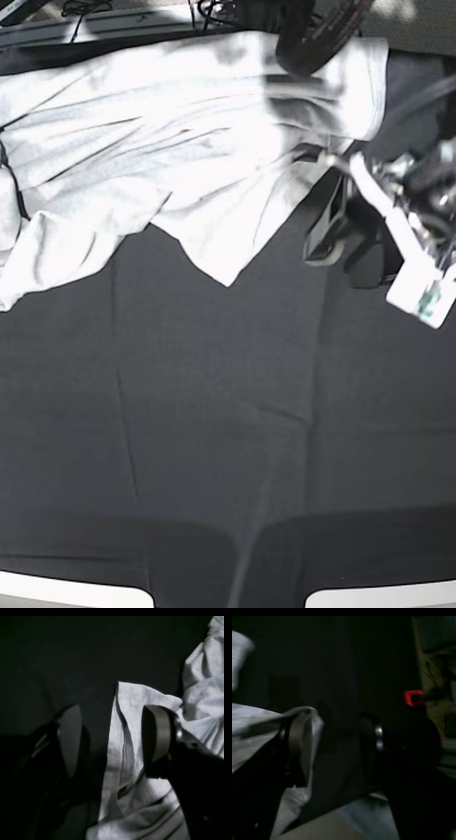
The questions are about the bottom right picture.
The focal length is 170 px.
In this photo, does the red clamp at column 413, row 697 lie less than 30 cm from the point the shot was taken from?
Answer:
No.
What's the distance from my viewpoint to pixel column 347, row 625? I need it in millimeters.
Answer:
314 mm.
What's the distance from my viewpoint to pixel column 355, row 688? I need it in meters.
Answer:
0.316 m.
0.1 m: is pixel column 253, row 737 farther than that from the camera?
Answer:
Yes.
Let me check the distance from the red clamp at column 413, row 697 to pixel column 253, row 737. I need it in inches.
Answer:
13.4 in.
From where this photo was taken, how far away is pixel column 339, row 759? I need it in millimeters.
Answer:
292 mm.
